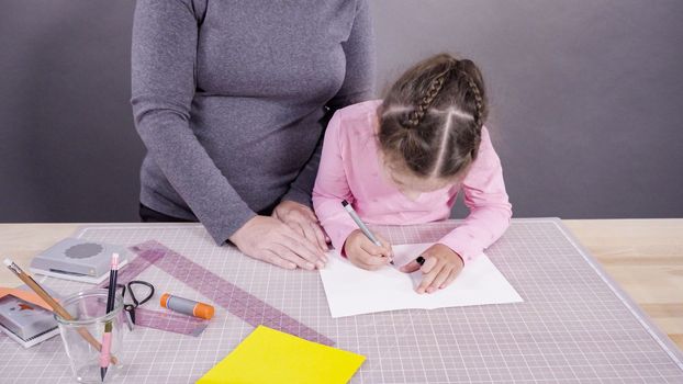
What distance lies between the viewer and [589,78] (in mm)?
2115

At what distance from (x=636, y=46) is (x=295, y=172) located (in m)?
1.48

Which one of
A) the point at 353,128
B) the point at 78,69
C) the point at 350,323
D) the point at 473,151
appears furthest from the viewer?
the point at 78,69

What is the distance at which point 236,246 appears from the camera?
3.56 ft

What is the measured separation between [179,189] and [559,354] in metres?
0.73

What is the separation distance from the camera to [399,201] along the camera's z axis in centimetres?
127

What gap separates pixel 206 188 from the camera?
3.52 ft

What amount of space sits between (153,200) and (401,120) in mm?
647

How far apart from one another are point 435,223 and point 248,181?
1.41ft

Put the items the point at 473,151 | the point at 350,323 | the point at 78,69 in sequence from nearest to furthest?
the point at 350,323
the point at 473,151
the point at 78,69

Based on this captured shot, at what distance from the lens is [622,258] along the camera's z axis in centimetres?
112

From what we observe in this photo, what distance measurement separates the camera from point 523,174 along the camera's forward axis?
2246 millimetres

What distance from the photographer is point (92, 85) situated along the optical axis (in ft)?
6.32

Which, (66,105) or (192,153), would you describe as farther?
(66,105)

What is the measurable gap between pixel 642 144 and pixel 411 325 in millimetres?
1783

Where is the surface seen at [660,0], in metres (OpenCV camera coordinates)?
(1.14, -0.69, 2.03)

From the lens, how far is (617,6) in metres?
2.03

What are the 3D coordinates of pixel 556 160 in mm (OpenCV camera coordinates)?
(845, -123, 2227)

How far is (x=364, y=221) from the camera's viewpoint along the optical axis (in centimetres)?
125

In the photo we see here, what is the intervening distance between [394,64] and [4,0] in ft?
4.27

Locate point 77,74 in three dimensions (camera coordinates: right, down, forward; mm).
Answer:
(-891, -398, 1908)

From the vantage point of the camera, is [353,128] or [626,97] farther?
[626,97]

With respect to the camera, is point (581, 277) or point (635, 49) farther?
point (635, 49)
